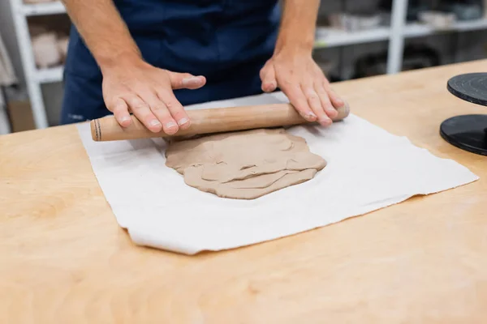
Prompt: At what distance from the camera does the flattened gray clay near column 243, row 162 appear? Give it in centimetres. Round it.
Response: The flattened gray clay near column 243, row 162 sits about 105 cm away.

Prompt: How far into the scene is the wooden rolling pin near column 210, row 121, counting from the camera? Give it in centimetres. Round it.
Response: Depth: 112 cm.

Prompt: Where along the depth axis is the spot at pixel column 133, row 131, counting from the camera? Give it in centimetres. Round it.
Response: 109 cm from the camera.

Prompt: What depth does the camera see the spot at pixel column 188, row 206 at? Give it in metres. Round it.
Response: Estimated at 0.96 m.

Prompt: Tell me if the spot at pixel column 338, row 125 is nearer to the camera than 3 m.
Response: yes

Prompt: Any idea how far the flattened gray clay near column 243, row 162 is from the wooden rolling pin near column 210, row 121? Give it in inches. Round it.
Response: Around 4 in, point to point.

